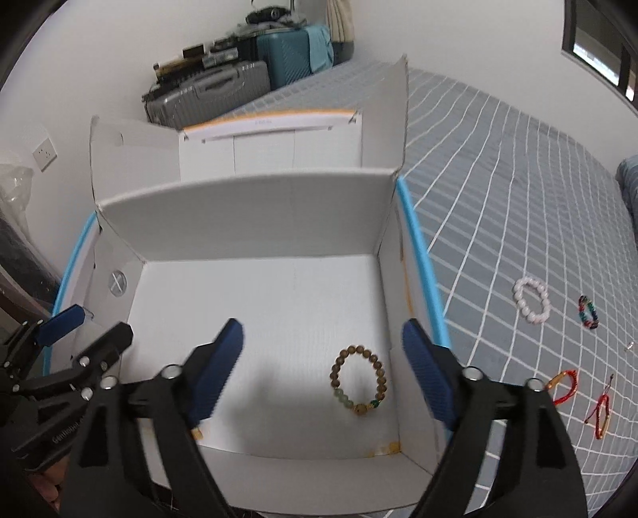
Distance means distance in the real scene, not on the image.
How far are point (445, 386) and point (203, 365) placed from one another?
3.13 inches

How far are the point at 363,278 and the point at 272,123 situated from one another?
1.016 ft

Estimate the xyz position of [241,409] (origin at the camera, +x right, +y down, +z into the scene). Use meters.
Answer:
(-0.082, 0.145, 0.196)

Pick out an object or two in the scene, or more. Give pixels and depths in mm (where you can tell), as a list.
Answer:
- white bead bracelet [532, 300]
- open white cardboard box [255, 211]: 224 mm
- brown bead bracelet [358, 380]
- grey checked bedspread [498, 191]: 401 mm

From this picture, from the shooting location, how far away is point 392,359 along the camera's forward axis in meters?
0.22

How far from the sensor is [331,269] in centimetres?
28.0

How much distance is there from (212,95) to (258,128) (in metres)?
0.47

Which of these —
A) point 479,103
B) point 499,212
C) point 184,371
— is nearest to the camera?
point 184,371

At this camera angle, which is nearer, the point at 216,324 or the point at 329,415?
the point at 329,415

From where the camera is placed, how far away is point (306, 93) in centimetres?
69.5

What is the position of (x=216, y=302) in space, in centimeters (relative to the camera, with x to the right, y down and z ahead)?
(-12.5, 4.9, 25.9)

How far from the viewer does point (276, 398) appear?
0.670 feet

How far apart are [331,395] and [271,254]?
16.9 centimetres

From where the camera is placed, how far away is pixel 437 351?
0.265 ft

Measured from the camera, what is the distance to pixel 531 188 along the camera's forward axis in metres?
0.42

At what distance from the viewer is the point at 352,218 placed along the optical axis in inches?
9.27

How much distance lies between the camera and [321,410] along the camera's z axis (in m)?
0.20

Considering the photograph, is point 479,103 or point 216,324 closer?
point 216,324
